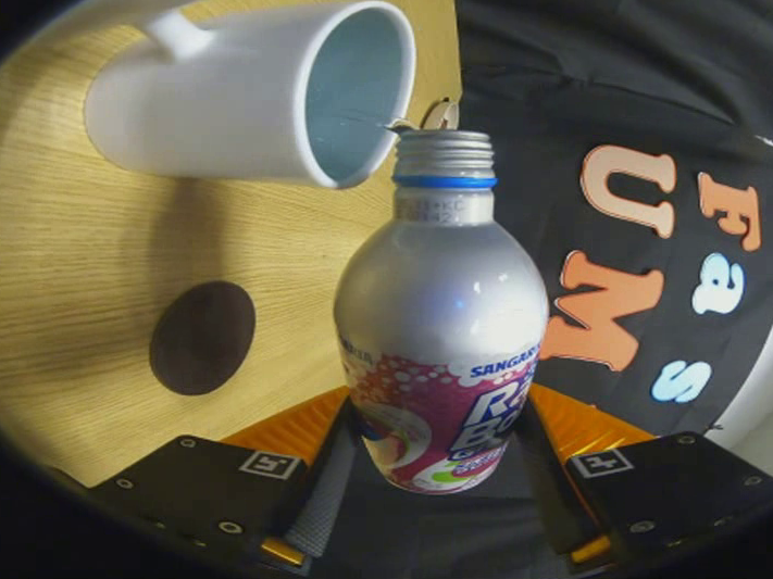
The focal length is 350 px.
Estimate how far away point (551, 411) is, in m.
0.111
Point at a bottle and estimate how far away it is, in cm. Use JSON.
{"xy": [440, 311], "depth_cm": 8.6}
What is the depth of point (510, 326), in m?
0.090
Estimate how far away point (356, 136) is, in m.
0.136
